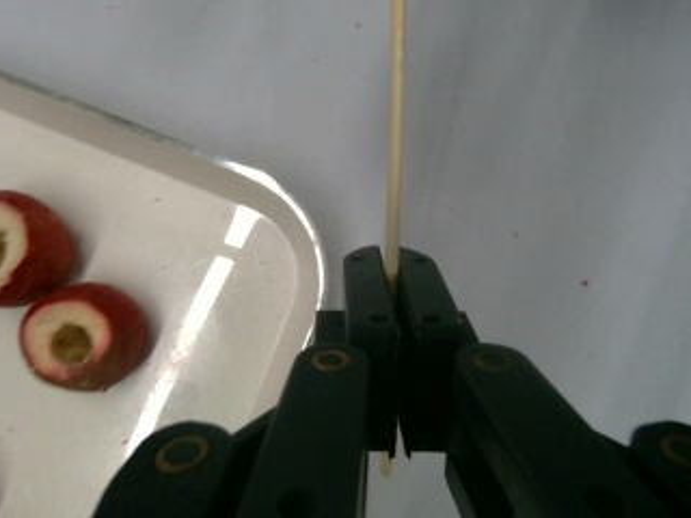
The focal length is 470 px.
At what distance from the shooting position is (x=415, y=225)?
0.141 metres

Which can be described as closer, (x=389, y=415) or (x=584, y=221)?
(x=389, y=415)

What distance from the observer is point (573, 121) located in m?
0.142

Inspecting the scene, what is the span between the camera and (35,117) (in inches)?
5.23

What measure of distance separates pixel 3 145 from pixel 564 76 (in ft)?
0.552

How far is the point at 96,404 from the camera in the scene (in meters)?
0.134

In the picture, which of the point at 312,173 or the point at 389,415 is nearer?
the point at 389,415

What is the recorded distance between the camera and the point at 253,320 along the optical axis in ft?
0.448

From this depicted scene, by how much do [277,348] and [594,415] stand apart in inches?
3.82

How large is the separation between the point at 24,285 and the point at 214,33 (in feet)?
0.292

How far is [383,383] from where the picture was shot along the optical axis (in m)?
0.077

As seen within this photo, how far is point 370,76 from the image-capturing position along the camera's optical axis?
0.462 ft

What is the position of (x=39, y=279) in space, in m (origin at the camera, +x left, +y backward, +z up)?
(0.080, -0.121, -0.005)

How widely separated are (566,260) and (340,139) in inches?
3.04

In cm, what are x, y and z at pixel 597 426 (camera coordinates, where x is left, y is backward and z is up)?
(-7.6, -14.1, -5.0)

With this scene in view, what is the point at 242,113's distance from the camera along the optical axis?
140 millimetres

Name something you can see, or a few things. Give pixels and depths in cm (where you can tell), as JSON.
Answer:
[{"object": "thin wooden skewer", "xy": [396, 130]}, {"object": "white tray", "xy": [294, 234], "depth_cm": 13.0}]
